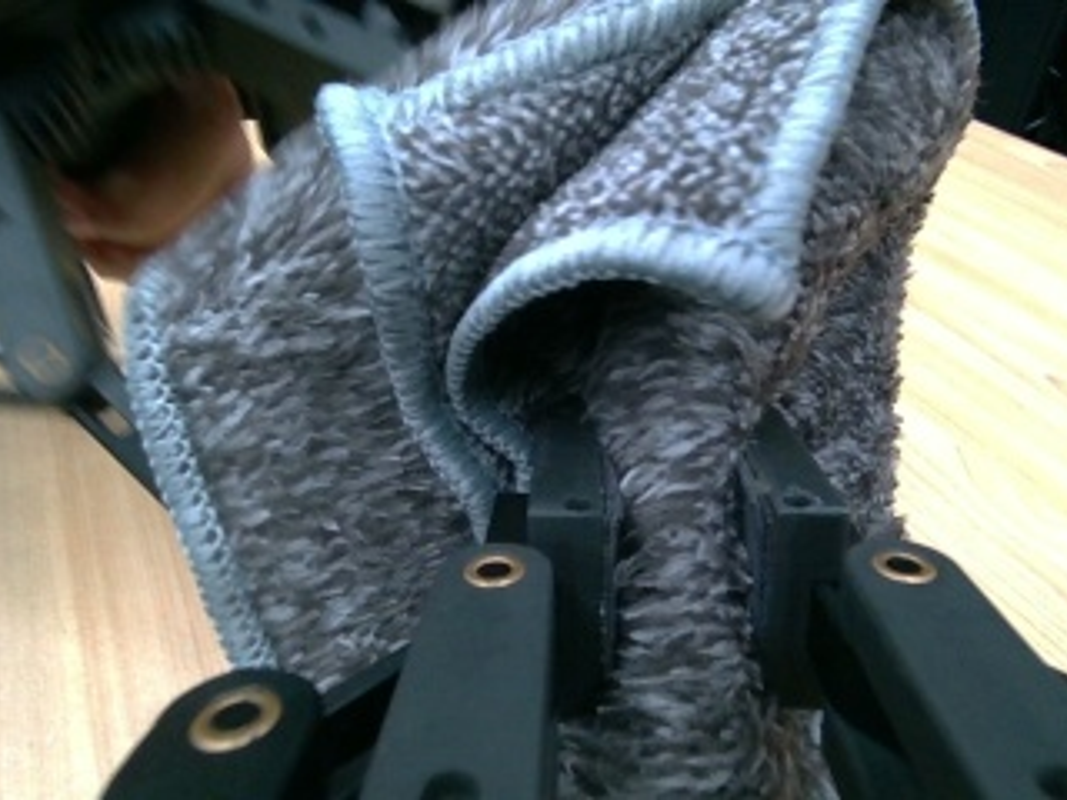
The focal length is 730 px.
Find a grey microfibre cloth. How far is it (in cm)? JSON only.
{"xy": [595, 218], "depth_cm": 7.9}
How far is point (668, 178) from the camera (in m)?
0.079
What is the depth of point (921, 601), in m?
0.065
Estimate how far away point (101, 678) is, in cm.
19.8
